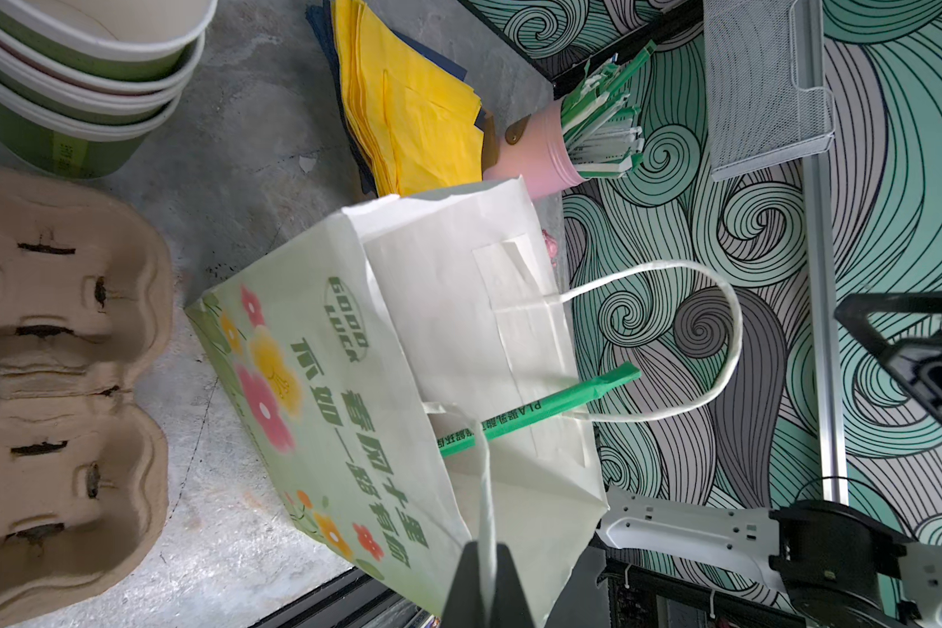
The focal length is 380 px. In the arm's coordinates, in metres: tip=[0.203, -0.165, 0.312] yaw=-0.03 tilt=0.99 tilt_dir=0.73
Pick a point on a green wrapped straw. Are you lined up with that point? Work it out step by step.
Green wrapped straw: pixel (537, 411)
Spot straight below the gripper: (184, 455)
Offset right in the image ≈ 0.127 m
Offset up in the image ≈ 0.032 m
Image right, in the arm's axes = (cos(yaw), sin(yaw)) = (cos(-0.03), sin(-0.03)) = (1.000, -0.030)
Image up, in the arm's axes = (-sin(yaw), cos(yaw)) = (0.030, 1.000)
Move = offset right × image right + offset up × image up = 0.127 × (1.000, -0.030) + 0.032 × (0.030, 1.000) = (0.128, 0.028) m
New position = tip + move = (0.203, -0.165) + (0.128, 0.028) = (0.331, -0.137) m
Distance to move = √(0.128² + 0.028²) = 0.131 m
Lined up (within 0.02 m)? 0.131 ≥ 0.02, so no
